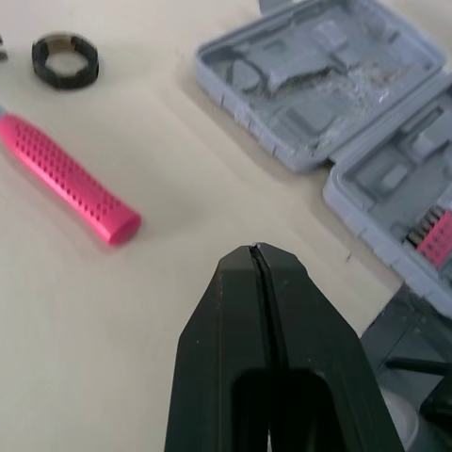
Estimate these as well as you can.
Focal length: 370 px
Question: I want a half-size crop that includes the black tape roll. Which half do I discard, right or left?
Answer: Right.

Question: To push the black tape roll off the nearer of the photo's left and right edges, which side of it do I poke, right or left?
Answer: Right.

